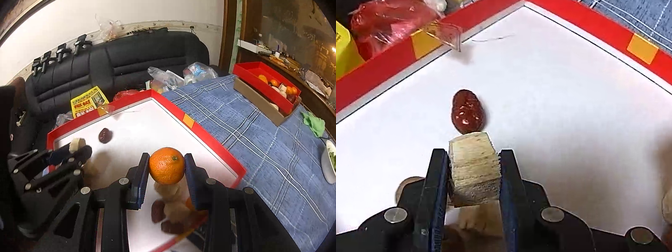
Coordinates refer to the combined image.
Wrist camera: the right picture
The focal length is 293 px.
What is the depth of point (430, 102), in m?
0.19
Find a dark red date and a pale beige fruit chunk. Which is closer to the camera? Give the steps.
Dark red date: pixel (467, 111), depth ≈ 16.9 cm
Pale beige fruit chunk: pixel (472, 166), depth ≈ 10.2 cm
Compare the depths: 10.2 < 16.9
Answer: pale beige fruit chunk
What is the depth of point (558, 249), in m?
0.07
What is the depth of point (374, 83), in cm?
18.6
